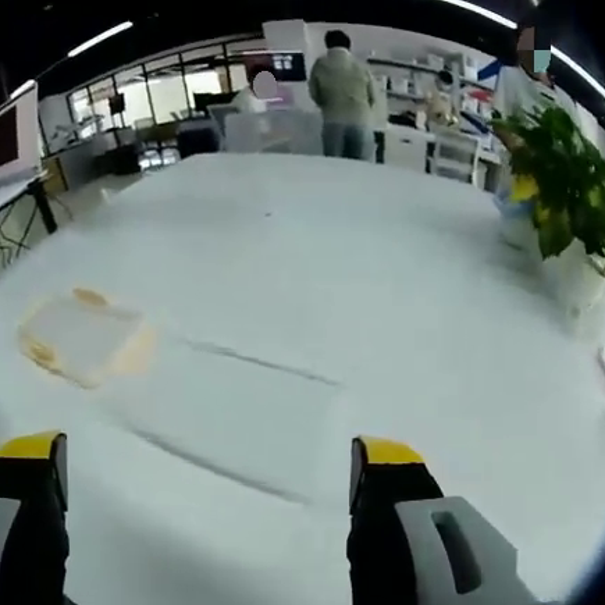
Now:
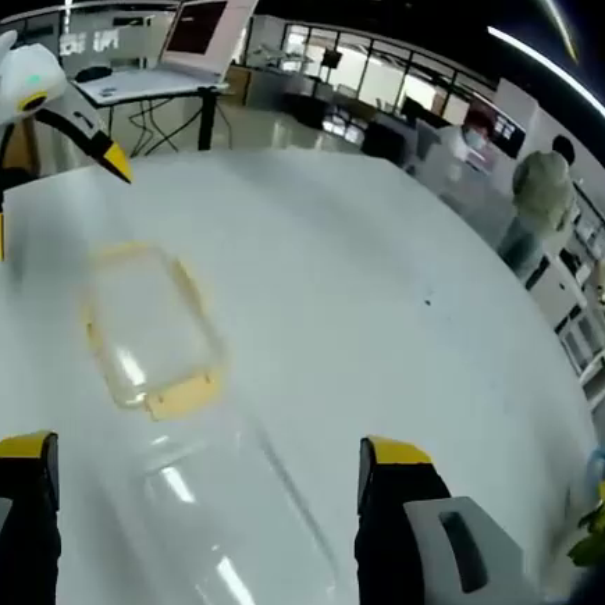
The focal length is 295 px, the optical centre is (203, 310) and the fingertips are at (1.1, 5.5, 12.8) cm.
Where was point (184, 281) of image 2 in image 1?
[87, 296]
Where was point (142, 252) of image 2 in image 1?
[50, 304]
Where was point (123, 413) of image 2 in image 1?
[94, 391]
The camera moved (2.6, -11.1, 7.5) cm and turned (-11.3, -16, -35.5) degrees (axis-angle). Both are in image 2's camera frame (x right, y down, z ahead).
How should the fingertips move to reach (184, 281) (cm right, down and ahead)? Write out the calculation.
In image 1: (87, 296)
Lens distortion: small
Corrected for the turn = (87, 296) rotated by (11.3, 16, 35.5) degrees = (213, 202)
Parallax in y = 202 - 281 = -79 px
Pixels from centre = 202 - 310 = -108 px
Depth = (focal length * move down - pixels from centre * move ahead) / parallax = (295 * (-11.1) - (-108) * 7.5) / (-79) = (-3274.5 - (-810)) / (-79) = -2464.5 / (-79) = 31.2 cm
Right of the camera = (x - centre x) * depth / focal length = (184 - 203) * 31.2 / 295 = -2.0 cm
Down from the camera = (y - centre y) * depth / focal length = (281 - 310) * 31.2 / 295 = -3.1 cm
From the fingertips = (right, down, depth) - fingertips = (-2.0, -3.1, 31.2) - (1.1, 5.5, 12.8) = (-3.1, -8.6, 18.4) cm
Between the fingers? no
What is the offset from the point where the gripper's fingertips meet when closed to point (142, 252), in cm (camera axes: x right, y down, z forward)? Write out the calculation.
In image 1: (50, 304)
Lens distortion: too large to triangulate
Depth ~ 34.1 cm
Right of the camera ~ -7.2 cm
Down from the camera ~ -7.0 cm
From the fingertips = (right, down, depth) - fingertips = (-7.2, -7.0, 34.1) - (1.1, 5.5, 12.8) = (-8.3, -12.5, 21.3) cm
Between the fingers? no
